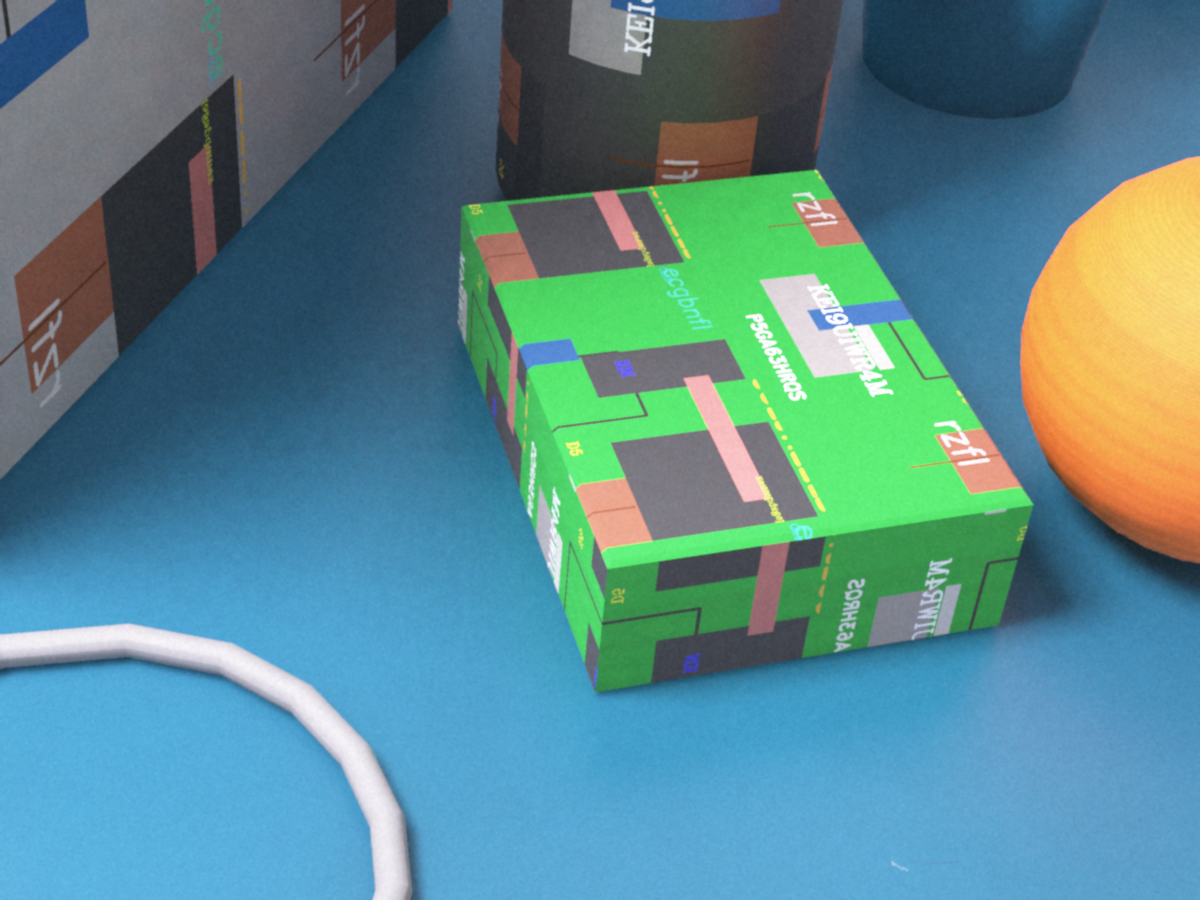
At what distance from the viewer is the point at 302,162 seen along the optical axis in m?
0.396

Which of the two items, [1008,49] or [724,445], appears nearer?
[724,445]

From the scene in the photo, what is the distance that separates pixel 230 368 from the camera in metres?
0.349

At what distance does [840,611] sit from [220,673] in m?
0.092

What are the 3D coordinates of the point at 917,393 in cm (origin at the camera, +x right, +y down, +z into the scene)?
(5.0, -0.9, 31.3)

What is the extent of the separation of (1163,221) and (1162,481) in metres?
0.039

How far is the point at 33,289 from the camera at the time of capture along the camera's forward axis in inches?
12.39

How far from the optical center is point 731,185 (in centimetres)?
35.4

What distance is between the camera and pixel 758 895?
272 mm

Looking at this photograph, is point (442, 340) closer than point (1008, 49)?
Yes

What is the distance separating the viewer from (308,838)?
274mm

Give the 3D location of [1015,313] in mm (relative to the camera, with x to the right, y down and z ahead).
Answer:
(78, -26, 377)

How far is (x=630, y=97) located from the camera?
13.71 inches

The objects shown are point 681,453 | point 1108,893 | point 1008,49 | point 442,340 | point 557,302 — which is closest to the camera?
point 1108,893

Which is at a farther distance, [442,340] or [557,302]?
[442,340]

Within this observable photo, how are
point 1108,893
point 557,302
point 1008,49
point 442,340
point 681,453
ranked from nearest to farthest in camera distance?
point 1108,893 → point 681,453 → point 557,302 → point 442,340 → point 1008,49

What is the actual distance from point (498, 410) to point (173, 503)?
0.056 m

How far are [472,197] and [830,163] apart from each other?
7.6 cm

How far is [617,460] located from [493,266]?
0.168ft

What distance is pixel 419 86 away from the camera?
0.424 metres

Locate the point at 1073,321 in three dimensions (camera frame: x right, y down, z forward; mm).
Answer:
(72, -20, 304)

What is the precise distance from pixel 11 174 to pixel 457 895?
0.414 ft

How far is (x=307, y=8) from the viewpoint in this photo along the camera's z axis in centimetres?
37.8
